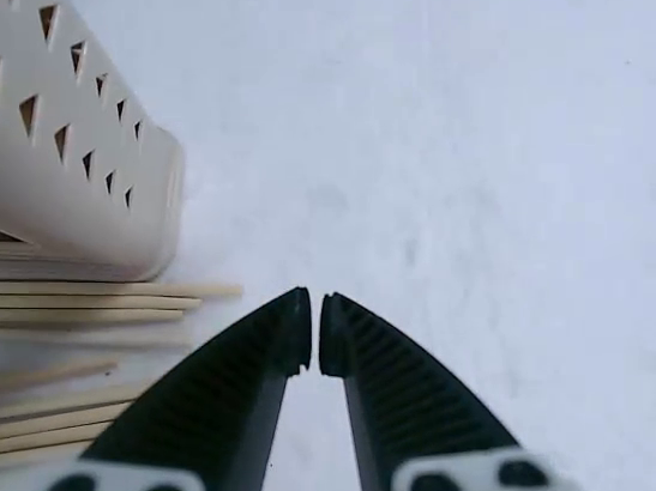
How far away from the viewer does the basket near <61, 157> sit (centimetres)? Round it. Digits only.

15

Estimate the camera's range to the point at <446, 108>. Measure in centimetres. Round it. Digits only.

25

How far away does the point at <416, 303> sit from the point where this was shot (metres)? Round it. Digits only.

0.23

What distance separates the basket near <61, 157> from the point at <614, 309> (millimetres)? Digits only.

215

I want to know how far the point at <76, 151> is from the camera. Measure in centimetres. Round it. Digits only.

16

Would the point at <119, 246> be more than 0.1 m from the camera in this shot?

Yes

